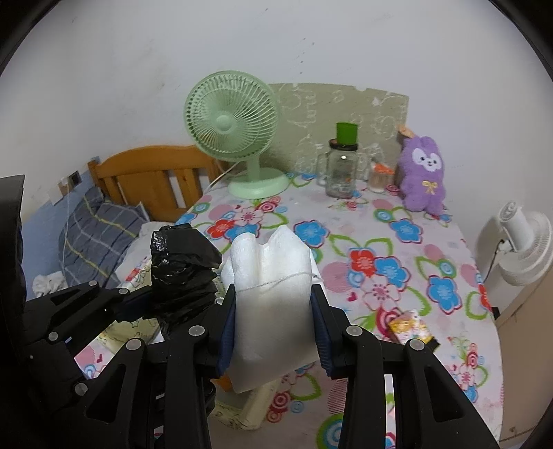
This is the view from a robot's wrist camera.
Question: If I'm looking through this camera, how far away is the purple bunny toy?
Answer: 42.6 cm.

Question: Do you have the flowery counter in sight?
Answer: Yes.

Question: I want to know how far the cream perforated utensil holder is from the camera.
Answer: Can't see any cream perforated utensil holder.

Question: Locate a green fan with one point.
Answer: (234, 137)

